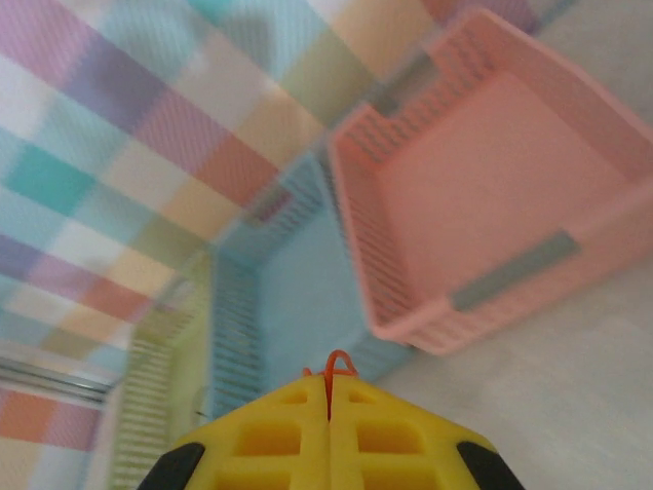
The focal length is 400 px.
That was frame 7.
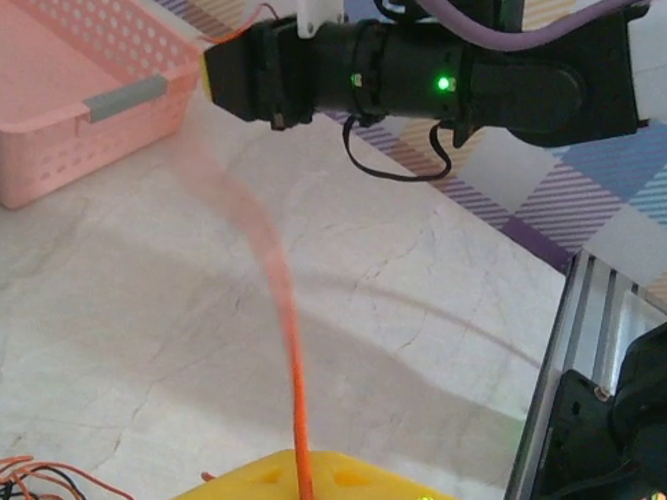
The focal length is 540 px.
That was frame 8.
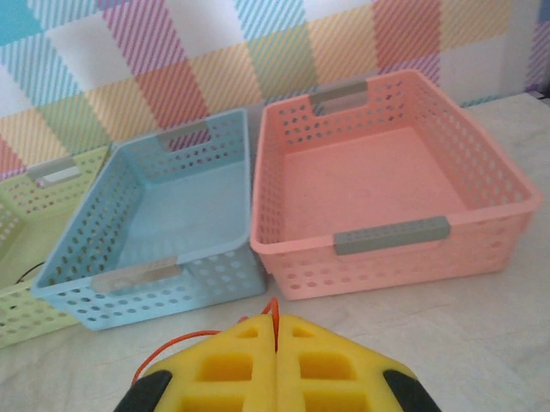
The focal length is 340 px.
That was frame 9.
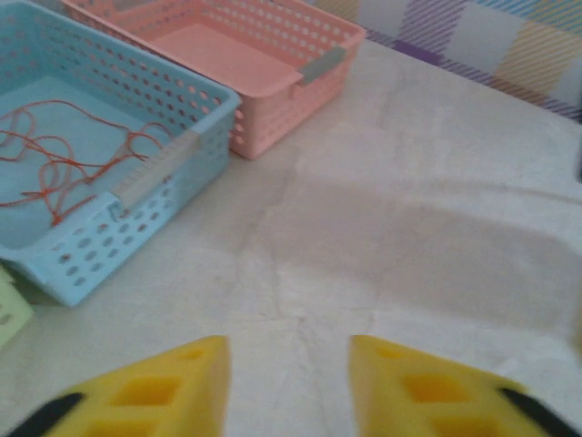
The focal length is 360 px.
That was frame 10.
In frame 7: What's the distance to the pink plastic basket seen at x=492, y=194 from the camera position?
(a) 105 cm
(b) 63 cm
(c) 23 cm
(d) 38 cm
d
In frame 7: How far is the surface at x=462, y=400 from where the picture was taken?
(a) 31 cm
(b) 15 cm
a
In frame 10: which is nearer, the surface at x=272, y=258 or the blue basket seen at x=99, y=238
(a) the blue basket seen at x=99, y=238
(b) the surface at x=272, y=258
a
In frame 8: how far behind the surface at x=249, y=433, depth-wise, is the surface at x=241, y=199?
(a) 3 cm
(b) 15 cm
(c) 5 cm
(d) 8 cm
b
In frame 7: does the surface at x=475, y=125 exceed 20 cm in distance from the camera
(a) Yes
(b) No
a
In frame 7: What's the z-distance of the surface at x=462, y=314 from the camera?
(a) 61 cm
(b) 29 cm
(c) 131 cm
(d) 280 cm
b
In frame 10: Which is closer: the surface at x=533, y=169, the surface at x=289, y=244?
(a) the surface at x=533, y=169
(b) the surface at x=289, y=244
b
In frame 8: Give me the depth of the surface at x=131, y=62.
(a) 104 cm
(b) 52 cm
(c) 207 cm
b
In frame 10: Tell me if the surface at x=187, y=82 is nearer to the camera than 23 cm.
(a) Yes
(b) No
b
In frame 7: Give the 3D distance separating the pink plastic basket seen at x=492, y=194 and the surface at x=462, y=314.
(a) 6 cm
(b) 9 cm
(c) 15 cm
c
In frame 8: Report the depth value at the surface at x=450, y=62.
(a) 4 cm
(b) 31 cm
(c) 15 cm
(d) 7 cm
b
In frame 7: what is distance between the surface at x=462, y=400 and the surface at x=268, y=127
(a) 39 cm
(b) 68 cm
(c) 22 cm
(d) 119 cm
a
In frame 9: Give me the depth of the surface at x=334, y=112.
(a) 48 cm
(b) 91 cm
a
